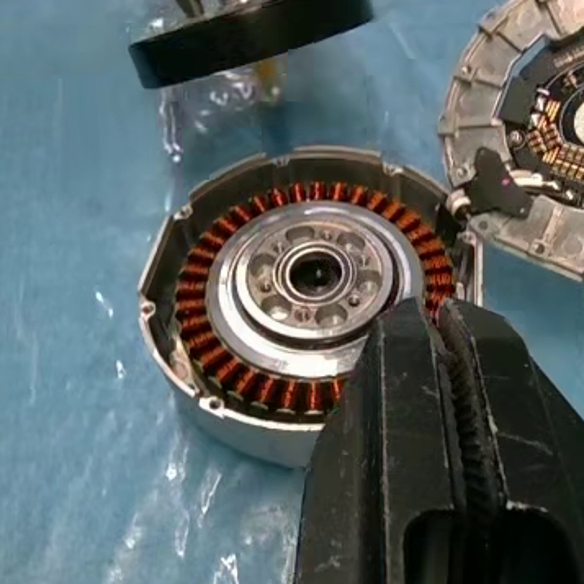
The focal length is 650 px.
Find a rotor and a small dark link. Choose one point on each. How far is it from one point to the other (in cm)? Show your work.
Rotor: pixel (254, 30), depth ≈ 18.7 cm
Small dark link: pixel (498, 185), depth ≈ 18.4 cm
Gap across the image ≈ 8.4 cm
Depth gap = 18.7 − 18.4 = 0.3 cm
Distance = √(gap across the image² + depth gap²) = √(8.4² + 0.3²) = 8.4 cm
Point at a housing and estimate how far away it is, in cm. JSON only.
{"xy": [303, 292], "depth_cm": 17.6}
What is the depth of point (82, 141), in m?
0.25
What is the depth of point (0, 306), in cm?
20.7
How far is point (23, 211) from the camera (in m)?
0.23
